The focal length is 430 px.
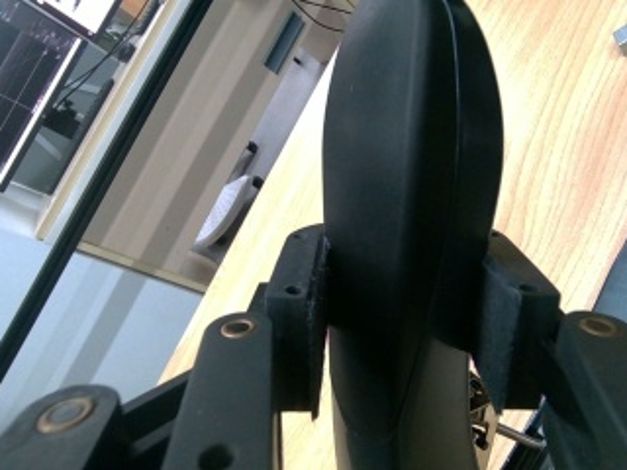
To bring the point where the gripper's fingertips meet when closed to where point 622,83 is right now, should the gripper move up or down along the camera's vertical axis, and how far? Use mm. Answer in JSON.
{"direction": "up", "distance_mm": 95}

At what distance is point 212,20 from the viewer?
1383mm

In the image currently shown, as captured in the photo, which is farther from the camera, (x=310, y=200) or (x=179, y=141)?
(x=179, y=141)

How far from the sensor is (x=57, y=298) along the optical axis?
51.46 inches

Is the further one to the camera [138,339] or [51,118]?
[51,118]

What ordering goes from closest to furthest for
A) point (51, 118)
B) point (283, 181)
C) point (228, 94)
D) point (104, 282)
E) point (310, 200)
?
point (310, 200)
point (283, 181)
point (104, 282)
point (228, 94)
point (51, 118)

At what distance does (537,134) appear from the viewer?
0.261m

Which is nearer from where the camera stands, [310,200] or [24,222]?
[310,200]

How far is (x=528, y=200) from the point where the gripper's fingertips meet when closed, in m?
0.178

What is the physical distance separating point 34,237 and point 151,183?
35.6cm

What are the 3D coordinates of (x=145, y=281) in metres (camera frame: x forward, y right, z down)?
(1.421, -0.538, 0.149)

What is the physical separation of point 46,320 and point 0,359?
338 mm

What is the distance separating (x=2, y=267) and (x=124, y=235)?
1.029 feet

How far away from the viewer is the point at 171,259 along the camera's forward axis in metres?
1.495

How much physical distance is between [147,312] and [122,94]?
2.250 ft

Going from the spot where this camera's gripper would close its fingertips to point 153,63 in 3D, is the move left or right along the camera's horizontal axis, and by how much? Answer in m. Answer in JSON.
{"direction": "left", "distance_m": 0.407}

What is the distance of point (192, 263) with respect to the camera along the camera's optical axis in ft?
5.907

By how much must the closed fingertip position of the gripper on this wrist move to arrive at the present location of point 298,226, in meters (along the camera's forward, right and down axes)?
(0.331, -0.033, -0.016)

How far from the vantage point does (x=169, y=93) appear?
4.565ft

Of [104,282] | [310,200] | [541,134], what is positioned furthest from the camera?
[104,282]

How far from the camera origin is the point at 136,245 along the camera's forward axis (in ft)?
4.657

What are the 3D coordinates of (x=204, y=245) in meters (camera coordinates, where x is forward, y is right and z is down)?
(2.015, -0.498, 0.049)

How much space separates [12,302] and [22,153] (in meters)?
0.614

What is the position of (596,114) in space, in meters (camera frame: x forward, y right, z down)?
(0.234, 0.165, -0.070)

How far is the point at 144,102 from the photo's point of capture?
1047 millimetres

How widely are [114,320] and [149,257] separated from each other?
0.728 feet

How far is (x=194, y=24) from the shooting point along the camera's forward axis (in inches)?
43.14
